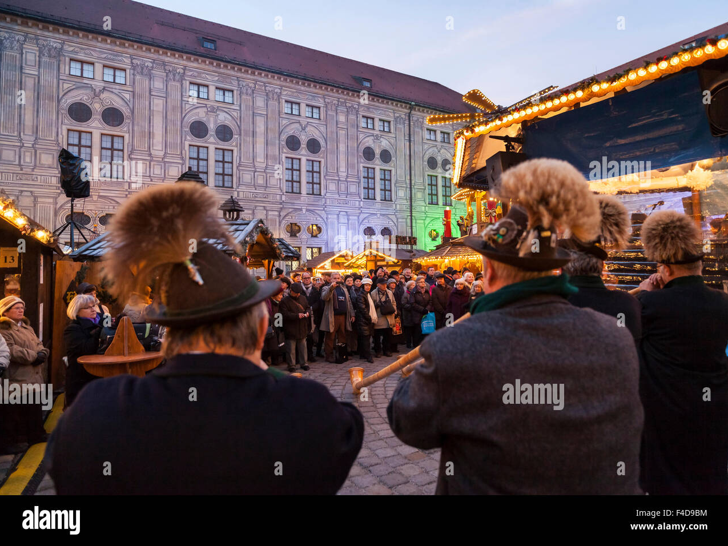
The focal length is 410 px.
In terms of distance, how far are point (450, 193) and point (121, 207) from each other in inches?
1486

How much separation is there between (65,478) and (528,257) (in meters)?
1.55

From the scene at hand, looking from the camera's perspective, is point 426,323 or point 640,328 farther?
point 426,323

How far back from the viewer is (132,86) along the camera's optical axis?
25.5m

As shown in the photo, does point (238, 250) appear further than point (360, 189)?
No

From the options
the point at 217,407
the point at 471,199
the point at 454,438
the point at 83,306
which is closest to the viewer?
the point at 217,407

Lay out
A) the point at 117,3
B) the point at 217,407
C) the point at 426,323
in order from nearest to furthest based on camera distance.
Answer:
the point at 217,407
the point at 426,323
the point at 117,3

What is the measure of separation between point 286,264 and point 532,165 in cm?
2787

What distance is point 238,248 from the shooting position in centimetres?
141

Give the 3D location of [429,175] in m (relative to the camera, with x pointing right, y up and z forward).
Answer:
(5.81, 8.69, 36.55)

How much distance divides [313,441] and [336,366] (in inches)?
318

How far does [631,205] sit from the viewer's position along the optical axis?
754 centimetres

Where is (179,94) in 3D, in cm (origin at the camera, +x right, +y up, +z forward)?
(-1202, 1162, 2670)

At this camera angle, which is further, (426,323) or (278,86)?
(278,86)

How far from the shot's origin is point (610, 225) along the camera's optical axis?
8.72 ft

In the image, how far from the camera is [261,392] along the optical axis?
120cm

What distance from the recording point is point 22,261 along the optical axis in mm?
6956

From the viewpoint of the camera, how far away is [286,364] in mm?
9448

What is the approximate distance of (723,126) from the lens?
15.7 feet

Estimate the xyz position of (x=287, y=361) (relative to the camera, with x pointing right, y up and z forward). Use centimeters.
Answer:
(-169, -196, 901)

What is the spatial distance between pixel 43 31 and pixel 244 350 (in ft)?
105

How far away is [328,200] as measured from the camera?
3129 cm

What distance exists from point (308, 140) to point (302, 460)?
31.6 m
